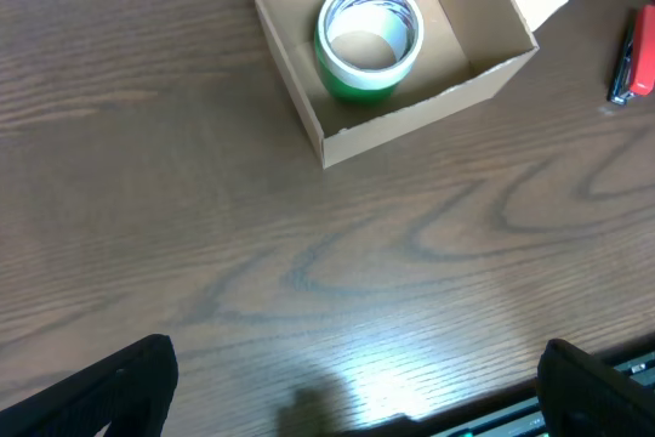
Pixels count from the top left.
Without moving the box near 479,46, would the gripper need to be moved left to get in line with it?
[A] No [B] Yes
[A]
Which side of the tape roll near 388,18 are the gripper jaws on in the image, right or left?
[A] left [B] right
[A]
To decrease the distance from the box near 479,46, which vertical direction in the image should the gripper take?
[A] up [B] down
[A]
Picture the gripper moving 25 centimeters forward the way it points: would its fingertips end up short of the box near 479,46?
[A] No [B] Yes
[B]
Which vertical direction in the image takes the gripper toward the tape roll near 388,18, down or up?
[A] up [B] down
[A]
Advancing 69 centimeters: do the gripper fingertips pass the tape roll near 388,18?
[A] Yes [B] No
[A]
